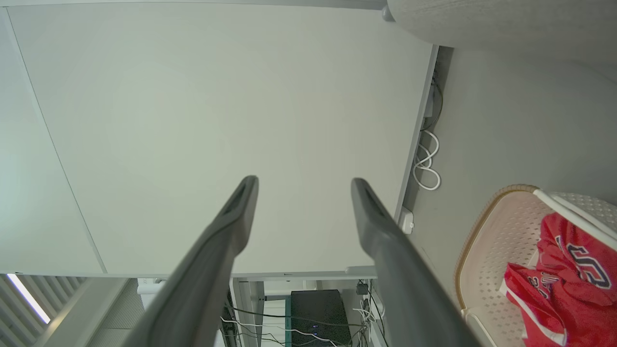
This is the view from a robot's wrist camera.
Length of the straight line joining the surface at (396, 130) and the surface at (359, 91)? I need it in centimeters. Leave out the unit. 18.2
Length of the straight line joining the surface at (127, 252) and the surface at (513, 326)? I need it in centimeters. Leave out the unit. 119.9
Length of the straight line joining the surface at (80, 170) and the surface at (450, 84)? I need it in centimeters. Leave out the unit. 121.5
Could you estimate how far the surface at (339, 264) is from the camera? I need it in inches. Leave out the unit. 39.7
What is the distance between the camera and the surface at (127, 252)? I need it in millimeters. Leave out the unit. 904
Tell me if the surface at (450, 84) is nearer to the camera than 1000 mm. Yep.
